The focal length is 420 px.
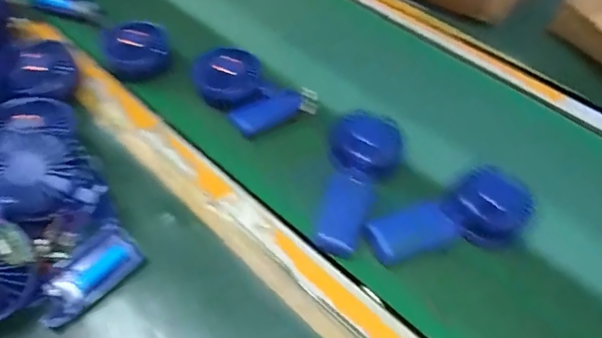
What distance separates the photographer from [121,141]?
47.5cm

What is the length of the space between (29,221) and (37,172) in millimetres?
48

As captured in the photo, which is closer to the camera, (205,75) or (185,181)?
(185,181)

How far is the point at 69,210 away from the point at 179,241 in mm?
108

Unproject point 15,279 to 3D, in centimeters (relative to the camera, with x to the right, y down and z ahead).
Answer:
(-23.2, 9.0, 33.4)

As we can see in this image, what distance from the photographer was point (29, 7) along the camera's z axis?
0.609 metres

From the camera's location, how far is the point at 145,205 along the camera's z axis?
0.435 meters

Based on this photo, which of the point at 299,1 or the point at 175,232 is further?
the point at 299,1

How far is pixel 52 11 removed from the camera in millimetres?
627

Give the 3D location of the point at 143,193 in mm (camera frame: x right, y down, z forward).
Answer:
(-169, 26, 445)

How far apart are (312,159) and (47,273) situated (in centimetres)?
34.8

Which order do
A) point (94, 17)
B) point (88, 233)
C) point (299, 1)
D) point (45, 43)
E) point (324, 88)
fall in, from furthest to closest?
point (299, 1)
point (324, 88)
point (94, 17)
point (45, 43)
point (88, 233)

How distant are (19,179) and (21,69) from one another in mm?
182

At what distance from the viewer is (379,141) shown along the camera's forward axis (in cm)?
46.8

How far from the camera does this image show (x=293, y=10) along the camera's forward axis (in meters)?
0.851

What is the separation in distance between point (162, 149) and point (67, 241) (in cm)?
13.6

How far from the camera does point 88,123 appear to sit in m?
0.471

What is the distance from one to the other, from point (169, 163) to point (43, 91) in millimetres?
166

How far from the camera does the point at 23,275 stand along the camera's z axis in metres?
0.336

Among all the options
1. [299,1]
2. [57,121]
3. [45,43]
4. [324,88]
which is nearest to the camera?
[57,121]

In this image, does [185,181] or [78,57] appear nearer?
[185,181]

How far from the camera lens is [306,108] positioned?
0.531 metres

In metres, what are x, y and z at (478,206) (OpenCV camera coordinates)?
(0.185, 0.039, 0.441)
